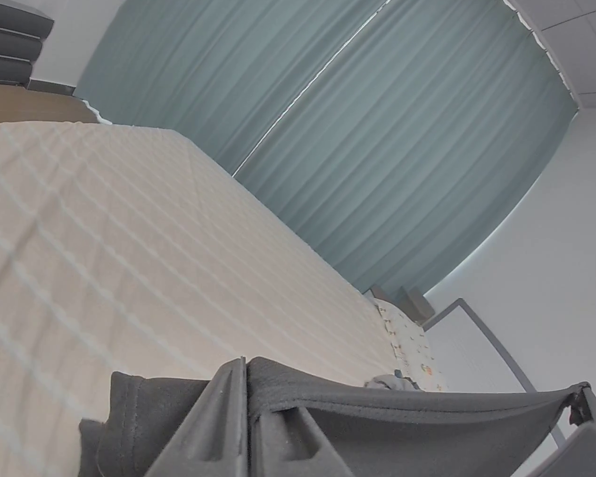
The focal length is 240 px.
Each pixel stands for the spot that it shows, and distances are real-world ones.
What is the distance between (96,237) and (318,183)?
143.4cm

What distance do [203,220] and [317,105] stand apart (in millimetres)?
1186

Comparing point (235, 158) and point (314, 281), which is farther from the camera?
point (235, 158)

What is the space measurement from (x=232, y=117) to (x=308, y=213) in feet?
2.733

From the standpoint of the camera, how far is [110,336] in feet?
0.834

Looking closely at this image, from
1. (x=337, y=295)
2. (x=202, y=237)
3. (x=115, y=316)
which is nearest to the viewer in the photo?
(x=115, y=316)

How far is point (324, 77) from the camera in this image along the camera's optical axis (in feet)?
4.626

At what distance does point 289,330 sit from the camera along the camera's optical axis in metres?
0.615

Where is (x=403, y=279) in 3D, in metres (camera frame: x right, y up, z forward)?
(0.832, -0.314, 1.878)

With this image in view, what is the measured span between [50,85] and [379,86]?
2.493 m

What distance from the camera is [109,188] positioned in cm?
44.8

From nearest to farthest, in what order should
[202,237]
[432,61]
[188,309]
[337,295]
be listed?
[188,309]
[202,237]
[337,295]
[432,61]

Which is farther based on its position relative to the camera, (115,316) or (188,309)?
(188,309)

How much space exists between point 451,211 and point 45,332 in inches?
81.90

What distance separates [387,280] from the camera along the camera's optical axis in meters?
1.882

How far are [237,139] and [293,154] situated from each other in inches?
15.38

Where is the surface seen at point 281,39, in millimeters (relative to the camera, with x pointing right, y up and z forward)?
(-52, 1281, 1326)

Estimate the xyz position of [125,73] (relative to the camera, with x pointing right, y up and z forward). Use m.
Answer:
(-1.253, 1.289, 1.349)

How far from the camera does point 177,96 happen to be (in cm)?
143.5

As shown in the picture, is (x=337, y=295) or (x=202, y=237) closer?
(x=202, y=237)

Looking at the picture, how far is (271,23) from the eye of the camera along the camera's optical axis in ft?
4.222

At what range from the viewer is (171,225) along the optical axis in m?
0.547

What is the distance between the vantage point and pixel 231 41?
1.321 meters
